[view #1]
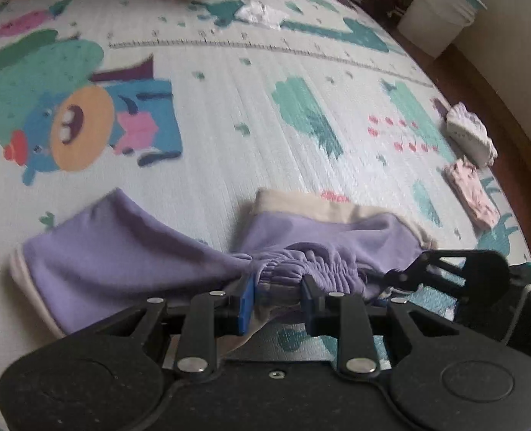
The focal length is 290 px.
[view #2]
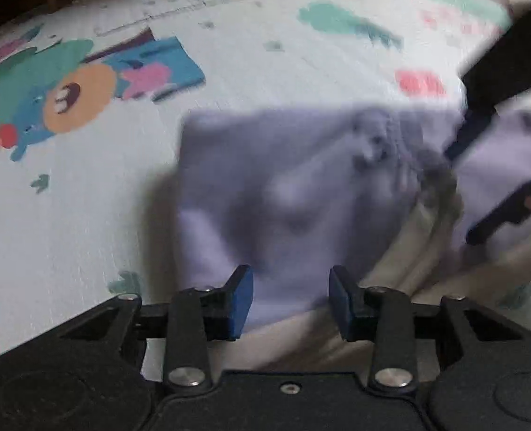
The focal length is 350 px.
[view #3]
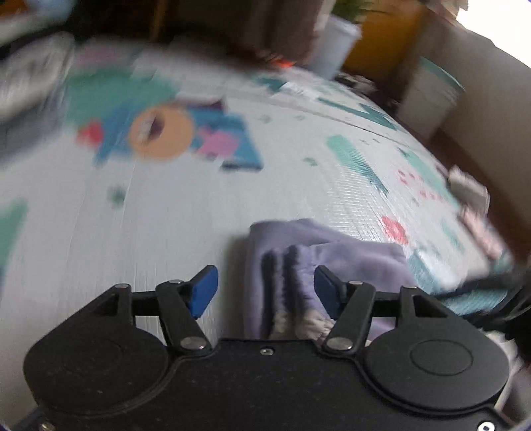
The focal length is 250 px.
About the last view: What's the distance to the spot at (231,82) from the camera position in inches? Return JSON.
{"answer_in": 23.1}
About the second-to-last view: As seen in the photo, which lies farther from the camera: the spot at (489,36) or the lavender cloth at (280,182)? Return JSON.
{"answer": "spot at (489,36)"}
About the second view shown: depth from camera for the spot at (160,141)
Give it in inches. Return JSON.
{"answer_in": 11.1}
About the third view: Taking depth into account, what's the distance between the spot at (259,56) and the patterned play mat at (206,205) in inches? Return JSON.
{"answer_in": 35.7}
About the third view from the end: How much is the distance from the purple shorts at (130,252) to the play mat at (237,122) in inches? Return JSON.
{"answer_in": 10.0}
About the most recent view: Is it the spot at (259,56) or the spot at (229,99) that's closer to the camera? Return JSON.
{"answer": "spot at (229,99)"}
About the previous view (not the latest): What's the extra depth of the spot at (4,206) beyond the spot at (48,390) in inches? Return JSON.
{"answer_in": 7.8}
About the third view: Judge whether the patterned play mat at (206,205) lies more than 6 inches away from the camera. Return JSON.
{"answer": true}
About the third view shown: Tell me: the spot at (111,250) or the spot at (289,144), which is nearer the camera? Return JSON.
{"answer": "spot at (111,250)"}
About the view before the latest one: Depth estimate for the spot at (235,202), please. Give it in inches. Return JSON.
{"answer_in": 6.9}
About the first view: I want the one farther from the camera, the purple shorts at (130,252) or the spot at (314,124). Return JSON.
{"answer": "spot at (314,124)"}
